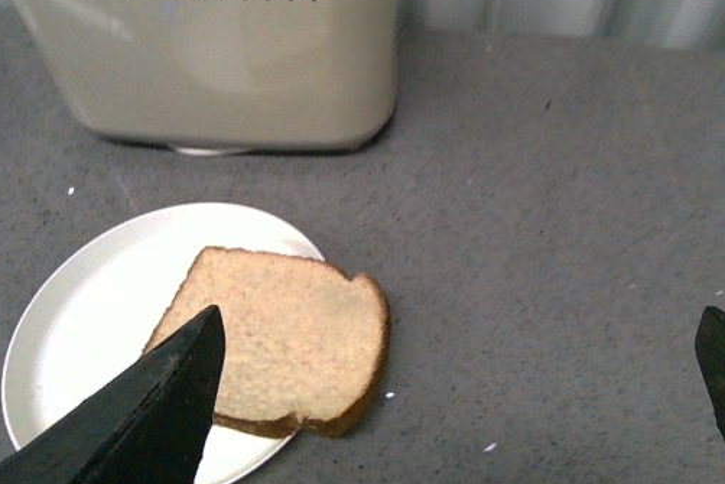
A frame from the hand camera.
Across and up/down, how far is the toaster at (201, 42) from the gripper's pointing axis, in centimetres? left by 13.5 centimetres, then down by 2.8 centimetres
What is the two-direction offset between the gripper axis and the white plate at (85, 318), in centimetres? left by 20.2 centimetres, then down by 17.1 centimetres
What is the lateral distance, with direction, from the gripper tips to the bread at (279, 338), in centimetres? left by 7.6 centimetres
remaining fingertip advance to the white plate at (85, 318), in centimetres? approximately 18.7 centimetres
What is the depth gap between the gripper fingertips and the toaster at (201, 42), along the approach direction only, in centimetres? approximately 28.3 centimetres
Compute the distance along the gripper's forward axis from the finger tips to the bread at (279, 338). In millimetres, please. approximately 159 millimetres
